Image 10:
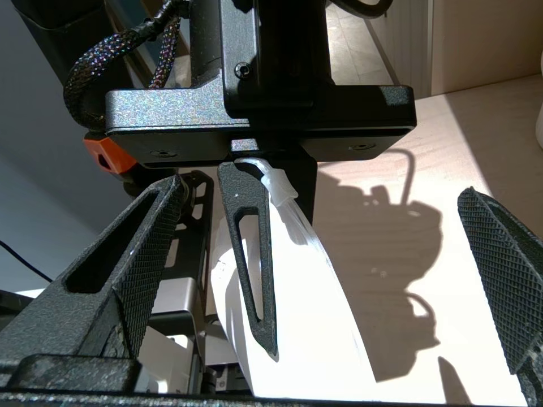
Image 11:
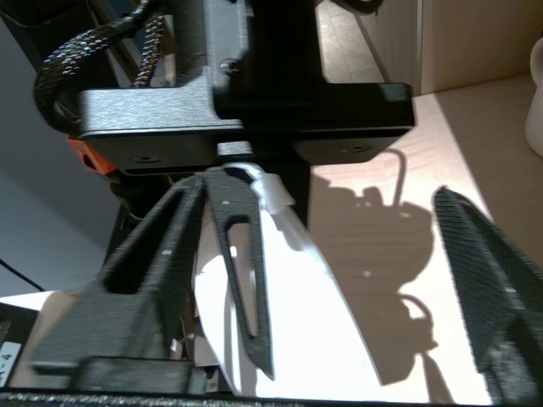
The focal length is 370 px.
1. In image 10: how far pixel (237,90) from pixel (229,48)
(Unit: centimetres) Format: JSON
{"result_cm": 1.6}
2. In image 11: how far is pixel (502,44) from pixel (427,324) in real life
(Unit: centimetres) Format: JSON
{"result_cm": 31.7}
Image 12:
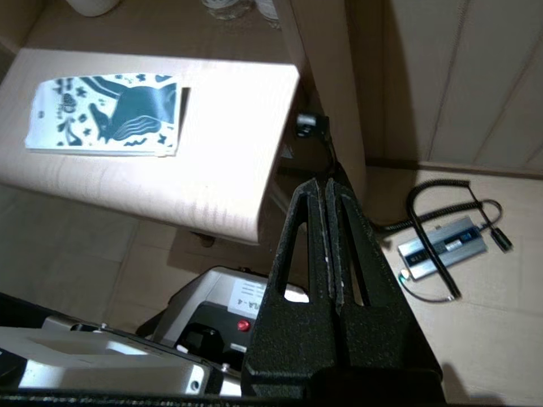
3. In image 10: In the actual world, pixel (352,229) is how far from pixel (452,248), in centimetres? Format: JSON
{"result_cm": 9.1}
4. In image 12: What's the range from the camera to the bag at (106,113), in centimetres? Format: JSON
{"result_cm": 48.2}
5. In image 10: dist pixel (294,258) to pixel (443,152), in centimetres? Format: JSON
{"result_cm": 31.4}
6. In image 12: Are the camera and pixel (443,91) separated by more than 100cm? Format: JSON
{"result": false}
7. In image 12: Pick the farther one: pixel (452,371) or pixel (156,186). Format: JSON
{"result": "pixel (452,371)"}
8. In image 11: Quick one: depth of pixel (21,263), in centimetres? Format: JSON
{"result_cm": 107.3}
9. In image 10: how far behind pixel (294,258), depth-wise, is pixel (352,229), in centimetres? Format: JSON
{"result_cm": 22.8}
